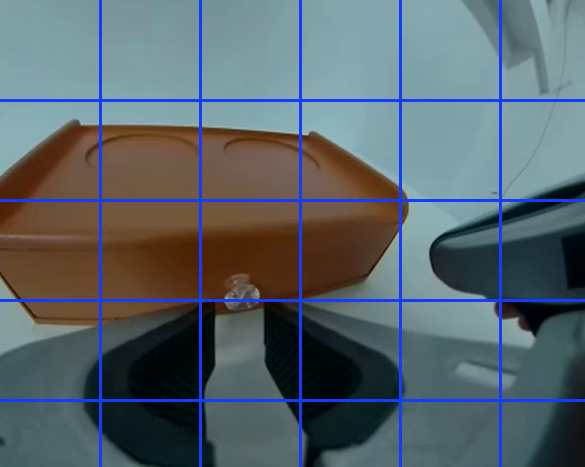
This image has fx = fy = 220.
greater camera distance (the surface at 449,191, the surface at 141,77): The surface at 449,191
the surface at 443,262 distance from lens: 116 mm
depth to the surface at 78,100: 210 mm
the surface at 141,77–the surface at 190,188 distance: 309 mm
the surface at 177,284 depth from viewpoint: 110 mm
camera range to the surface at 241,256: 117 mm
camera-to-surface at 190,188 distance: 116 mm
